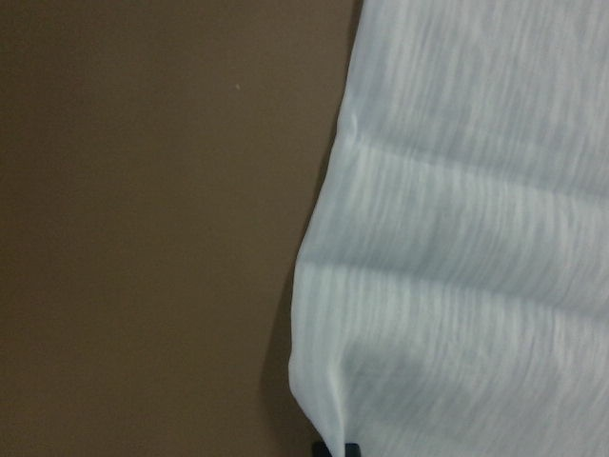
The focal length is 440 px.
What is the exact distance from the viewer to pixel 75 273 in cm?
15.1

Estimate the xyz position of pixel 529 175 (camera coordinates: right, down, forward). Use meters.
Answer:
(0.079, -0.020, 0.155)

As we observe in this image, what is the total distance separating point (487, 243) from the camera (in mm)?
155

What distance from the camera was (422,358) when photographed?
151 mm

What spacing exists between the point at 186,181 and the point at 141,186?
1.5cm

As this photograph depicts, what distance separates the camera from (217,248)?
153mm

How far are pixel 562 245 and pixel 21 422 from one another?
0.651ft

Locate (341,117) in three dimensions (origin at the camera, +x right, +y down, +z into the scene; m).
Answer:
(0.012, -0.039, 0.153)

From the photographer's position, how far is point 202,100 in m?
0.15

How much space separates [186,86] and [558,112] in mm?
129

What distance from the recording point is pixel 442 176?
154mm

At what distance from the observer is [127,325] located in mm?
152

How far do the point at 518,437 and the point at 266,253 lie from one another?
0.363ft

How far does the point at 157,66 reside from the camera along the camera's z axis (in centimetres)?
15.1

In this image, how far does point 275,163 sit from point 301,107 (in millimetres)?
21

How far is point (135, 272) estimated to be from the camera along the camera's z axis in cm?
15.2

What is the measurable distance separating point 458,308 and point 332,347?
0.151ft

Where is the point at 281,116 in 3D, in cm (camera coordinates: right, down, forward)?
(-0.8, -4.0, 15.3)
